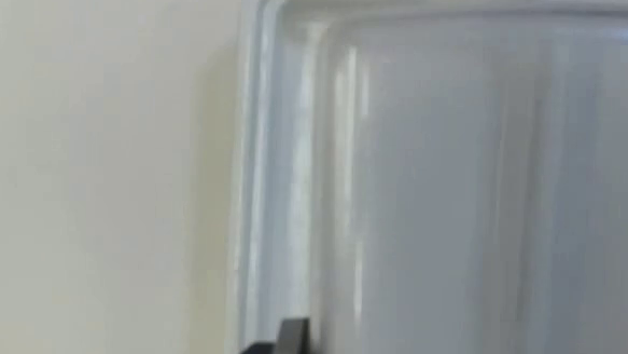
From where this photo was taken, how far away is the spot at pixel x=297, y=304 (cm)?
Looks like 26.9 cm.
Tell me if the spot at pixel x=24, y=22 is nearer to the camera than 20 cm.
No.
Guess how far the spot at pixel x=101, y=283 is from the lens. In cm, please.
Roughly 28.1 cm.
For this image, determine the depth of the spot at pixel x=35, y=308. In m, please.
Close to 0.284 m.
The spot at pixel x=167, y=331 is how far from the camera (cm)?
It's about 27.9 cm away.
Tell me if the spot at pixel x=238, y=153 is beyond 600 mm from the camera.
No.
